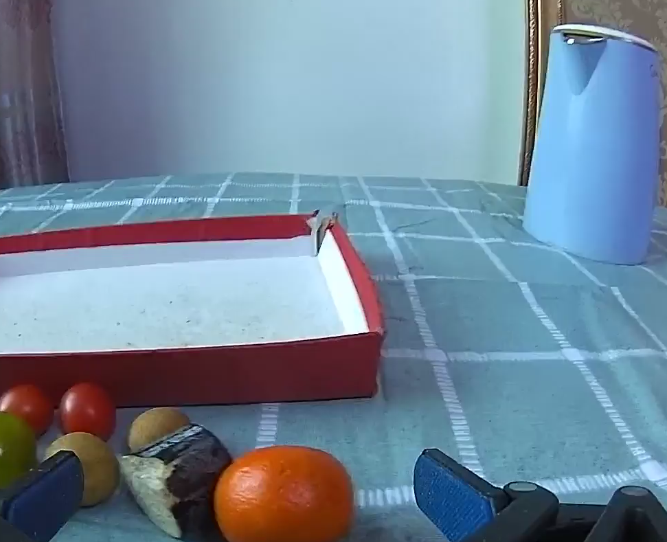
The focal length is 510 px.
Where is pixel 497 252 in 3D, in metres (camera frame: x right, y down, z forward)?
(0.152, -0.020, 0.458)

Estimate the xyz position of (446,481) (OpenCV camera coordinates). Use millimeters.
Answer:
(28, 48, 112)

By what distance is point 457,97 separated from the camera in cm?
108.9

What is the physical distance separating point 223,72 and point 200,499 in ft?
3.931

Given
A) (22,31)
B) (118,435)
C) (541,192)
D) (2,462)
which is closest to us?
(2,462)

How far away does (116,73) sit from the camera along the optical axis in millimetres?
1230

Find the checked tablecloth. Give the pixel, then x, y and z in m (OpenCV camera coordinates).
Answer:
(563, 370), at (0.136, 0.053, 0.275)

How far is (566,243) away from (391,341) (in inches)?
11.31

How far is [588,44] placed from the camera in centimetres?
41.6

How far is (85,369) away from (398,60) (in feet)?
3.486

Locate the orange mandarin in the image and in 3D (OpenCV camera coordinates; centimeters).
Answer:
(284, 499), at (-1.3, 6.4, 13.5)

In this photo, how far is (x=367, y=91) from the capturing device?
44.67 inches

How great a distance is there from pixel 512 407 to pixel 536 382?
0.031 m

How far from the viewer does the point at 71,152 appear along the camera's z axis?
134.5 cm

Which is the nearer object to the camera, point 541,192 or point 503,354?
point 503,354

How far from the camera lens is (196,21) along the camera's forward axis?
1.145 meters

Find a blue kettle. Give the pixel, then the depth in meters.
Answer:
[595, 149], 0.451 meters

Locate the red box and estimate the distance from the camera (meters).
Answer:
(117,380), 0.211 meters

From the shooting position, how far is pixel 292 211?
1.791 ft

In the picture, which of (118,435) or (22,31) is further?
(22,31)

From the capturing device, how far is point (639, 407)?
9.50 inches
